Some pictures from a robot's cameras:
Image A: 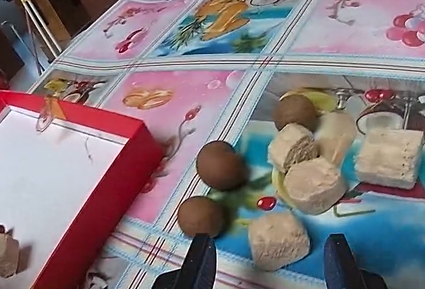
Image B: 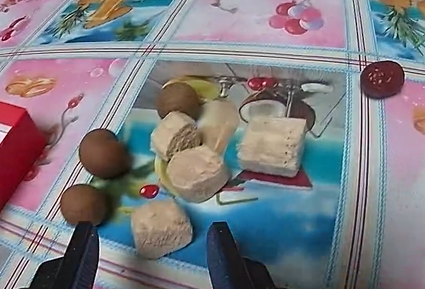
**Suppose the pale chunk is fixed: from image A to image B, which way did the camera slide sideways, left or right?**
right

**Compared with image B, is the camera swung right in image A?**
no

